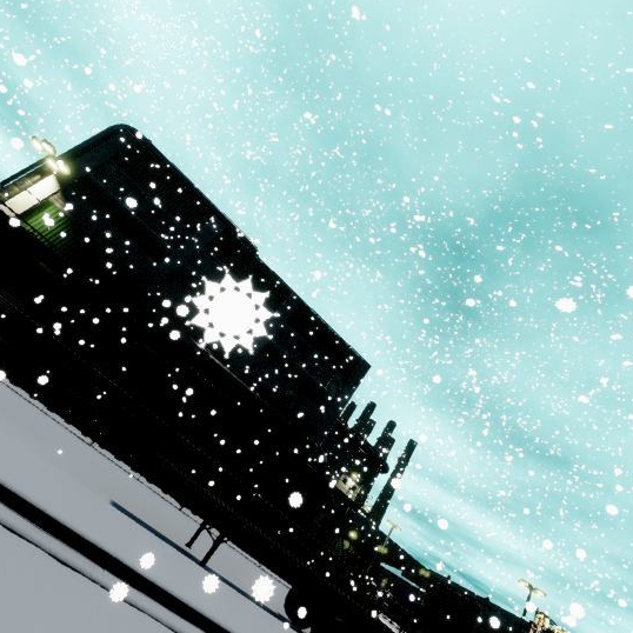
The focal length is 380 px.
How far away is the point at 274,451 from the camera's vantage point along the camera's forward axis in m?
21.6

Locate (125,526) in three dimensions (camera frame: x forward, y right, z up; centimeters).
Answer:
(752, -367, -405)

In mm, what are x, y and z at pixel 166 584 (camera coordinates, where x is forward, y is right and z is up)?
(6038, -2319, -4159)

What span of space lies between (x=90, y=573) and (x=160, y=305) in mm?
21768

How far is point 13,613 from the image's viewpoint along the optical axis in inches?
144

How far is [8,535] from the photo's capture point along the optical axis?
4.88 meters

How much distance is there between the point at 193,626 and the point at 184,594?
1.49 ft

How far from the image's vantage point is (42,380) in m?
6.14

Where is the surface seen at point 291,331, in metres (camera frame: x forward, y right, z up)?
(29.09, -1.88, -1.09)

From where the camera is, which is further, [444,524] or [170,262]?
[170,262]

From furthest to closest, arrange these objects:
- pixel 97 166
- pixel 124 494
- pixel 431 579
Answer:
pixel 431 579 > pixel 97 166 > pixel 124 494

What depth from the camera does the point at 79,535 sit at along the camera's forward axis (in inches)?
221

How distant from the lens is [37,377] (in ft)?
59.0

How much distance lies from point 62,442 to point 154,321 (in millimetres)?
13277

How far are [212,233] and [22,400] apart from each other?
17.0 metres

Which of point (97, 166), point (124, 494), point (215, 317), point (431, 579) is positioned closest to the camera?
point (215, 317)

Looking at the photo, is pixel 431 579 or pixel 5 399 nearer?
pixel 5 399

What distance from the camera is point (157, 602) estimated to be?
5835mm

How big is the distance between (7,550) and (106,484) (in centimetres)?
840

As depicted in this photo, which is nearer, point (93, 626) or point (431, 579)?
point (93, 626)

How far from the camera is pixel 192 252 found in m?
26.8

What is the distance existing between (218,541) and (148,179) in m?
24.3

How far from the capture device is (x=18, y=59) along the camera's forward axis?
231 inches
